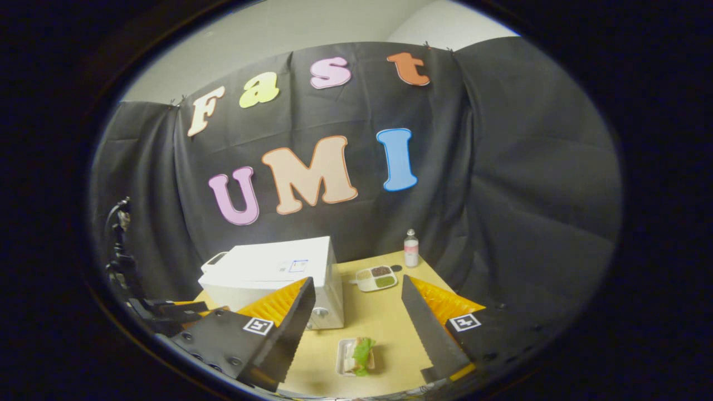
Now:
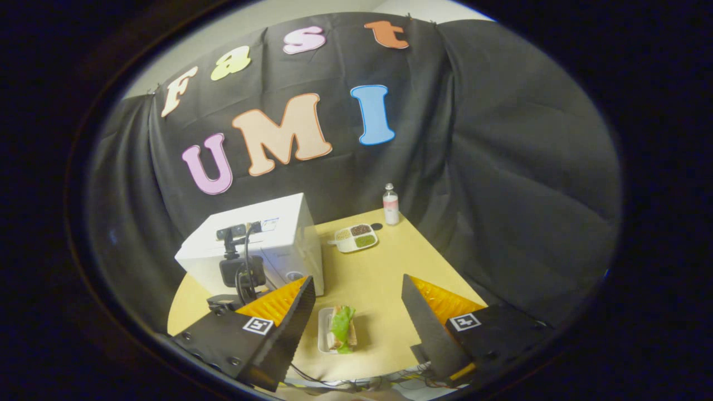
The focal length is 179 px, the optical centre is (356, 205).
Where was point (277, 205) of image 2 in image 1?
[304, 245]
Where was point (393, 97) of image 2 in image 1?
[416, 140]
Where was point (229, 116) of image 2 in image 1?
[259, 150]
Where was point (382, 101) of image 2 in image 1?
[406, 146]
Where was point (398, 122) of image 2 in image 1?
[421, 167]
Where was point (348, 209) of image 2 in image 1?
[370, 250]
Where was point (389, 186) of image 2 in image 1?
[410, 232]
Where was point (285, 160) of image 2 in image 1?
[312, 202]
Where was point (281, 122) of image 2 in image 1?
[310, 164]
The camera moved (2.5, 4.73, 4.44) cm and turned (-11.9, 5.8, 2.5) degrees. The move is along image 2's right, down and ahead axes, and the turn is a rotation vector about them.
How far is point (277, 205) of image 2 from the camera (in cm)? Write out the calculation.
Match in image 1: (304, 245)
Lens distortion: too large to triangulate
Depth ≈ 54.6 cm
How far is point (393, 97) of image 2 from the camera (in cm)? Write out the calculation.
Match in image 1: (416, 140)
Lens distortion: too large to triangulate
Depth ≈ 62.8 cm
